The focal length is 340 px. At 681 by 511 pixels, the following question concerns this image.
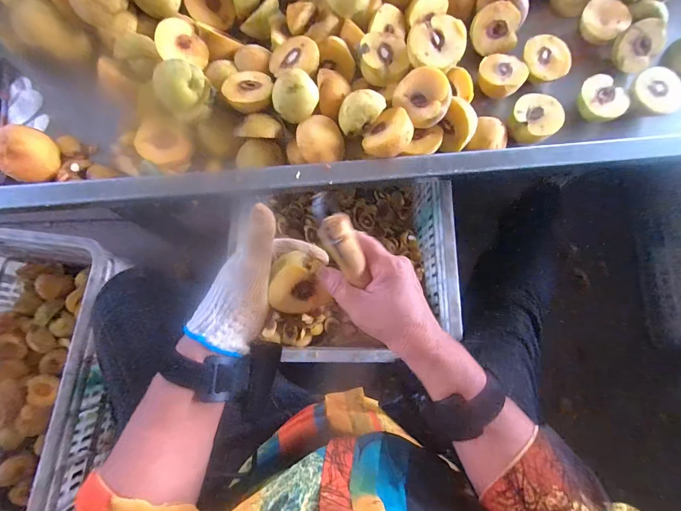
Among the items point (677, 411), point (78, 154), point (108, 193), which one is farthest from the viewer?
point (677, 411)

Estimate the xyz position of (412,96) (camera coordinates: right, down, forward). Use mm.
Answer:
(79, -176, 375)

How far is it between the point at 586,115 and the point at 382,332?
1.272 feet

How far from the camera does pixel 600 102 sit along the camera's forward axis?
16.43 inches

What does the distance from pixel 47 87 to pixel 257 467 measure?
52.8 centimetres

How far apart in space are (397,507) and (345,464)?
0.154 feet

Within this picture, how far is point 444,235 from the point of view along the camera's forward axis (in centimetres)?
54.5

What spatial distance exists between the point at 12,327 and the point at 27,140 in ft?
1.826

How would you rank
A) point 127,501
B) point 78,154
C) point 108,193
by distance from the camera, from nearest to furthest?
point 127,501 → point 108,193 → point 78,154

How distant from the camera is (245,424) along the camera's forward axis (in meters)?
0.380

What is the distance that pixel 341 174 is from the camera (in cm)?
37.0

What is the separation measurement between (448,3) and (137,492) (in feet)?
2.024

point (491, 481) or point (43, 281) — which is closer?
point (491, 481)

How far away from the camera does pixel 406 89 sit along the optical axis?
1.238 feet

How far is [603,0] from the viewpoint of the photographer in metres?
0.451

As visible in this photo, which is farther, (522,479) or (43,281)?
(43,281)

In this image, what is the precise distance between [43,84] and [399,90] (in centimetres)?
45.3

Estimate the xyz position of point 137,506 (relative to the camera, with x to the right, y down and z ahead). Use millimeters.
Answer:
(-142, 176, 238)

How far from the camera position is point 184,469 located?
0.267m

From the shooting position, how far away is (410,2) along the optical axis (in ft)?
1.432

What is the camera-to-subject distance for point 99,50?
429 mm

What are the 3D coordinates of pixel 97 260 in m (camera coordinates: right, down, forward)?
(-0.375, 0.007, 0.525)
